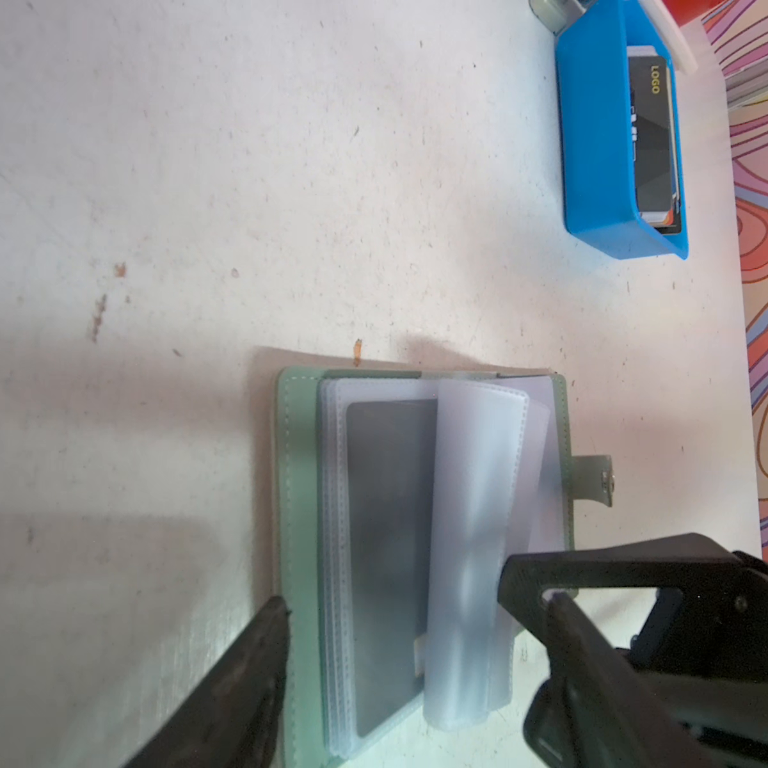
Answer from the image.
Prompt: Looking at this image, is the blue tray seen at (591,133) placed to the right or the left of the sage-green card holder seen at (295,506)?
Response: right

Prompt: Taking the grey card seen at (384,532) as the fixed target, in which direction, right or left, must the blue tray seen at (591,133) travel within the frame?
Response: left

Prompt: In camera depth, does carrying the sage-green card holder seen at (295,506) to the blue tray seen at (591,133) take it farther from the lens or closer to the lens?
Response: farther

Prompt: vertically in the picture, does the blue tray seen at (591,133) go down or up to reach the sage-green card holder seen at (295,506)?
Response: down

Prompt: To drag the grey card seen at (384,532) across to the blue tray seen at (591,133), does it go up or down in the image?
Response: up

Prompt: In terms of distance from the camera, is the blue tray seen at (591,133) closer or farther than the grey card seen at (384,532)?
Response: farther

